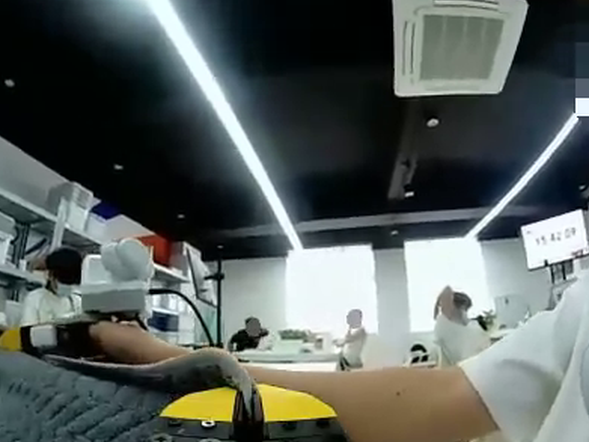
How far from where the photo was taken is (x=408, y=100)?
2453 mm

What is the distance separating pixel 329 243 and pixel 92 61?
496.5cm

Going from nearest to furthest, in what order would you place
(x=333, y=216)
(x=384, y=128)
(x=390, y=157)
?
(x=384, y=128)
(x=390, y=157)
(x=333, y=216)

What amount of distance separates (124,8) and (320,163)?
8.323ft

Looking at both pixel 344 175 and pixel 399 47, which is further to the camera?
pixel 344 175

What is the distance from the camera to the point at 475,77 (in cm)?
185.3

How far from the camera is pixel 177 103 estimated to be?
7.967 ft

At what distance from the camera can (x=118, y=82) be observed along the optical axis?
205.9 centimetres

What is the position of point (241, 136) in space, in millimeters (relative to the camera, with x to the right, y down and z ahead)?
(-437, -730, 2653)

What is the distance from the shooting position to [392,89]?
7.707ft

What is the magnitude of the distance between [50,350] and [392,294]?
19.704ft

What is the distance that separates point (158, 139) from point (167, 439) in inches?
124.38

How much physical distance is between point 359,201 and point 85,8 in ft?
13.201

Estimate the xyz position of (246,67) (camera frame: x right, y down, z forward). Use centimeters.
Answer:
(-32.1, -115.2, 216.9)

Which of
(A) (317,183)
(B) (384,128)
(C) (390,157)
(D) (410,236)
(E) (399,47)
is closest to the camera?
(E) (399,47)

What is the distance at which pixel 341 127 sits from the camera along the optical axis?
289.8 centimetres

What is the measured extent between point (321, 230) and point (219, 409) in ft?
18.306

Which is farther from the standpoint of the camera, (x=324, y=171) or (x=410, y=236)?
(x=410, y=236)

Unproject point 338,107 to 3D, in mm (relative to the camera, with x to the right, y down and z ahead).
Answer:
(398, -971, 2623)

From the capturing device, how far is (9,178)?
216.0cm

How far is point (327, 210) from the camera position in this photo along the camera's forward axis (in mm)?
4870

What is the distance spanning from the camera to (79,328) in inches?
8.81

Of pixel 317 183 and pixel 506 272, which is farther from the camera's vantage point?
pixel 506 272
